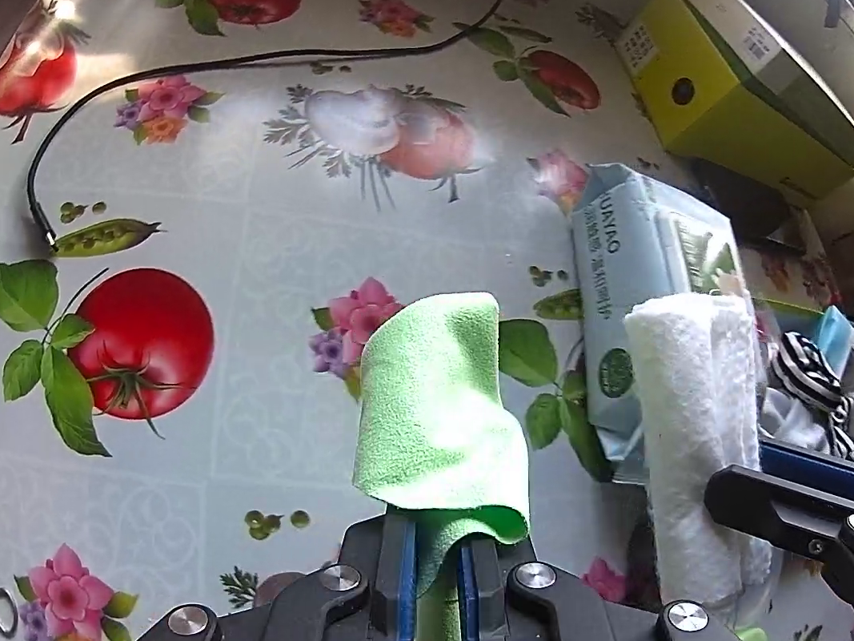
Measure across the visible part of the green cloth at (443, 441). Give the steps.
True size ~ 4.2 cm
Edge pixels: (355, 460), (520, 426)
Size in pixels = sqrt((520 - 355)**2 + (460 - 426)**2) = 168 px
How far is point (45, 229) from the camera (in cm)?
16.9
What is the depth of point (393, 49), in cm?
28.2
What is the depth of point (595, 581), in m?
0.221
